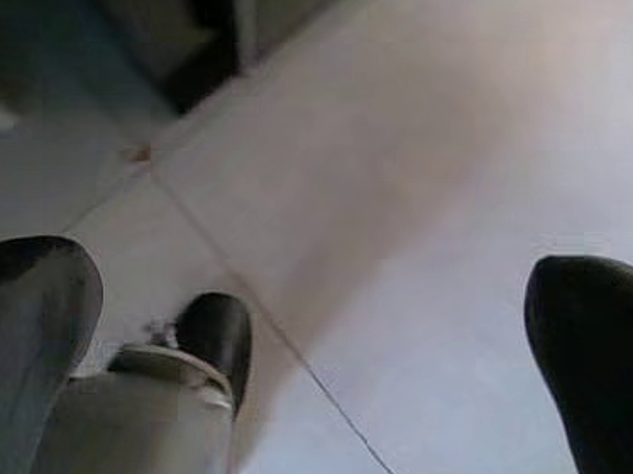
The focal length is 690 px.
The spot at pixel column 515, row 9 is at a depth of 61.5 centimeters.
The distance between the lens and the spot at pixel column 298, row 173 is 60.4 centimeters.
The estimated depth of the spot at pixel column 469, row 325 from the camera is 61.0 centimeters.
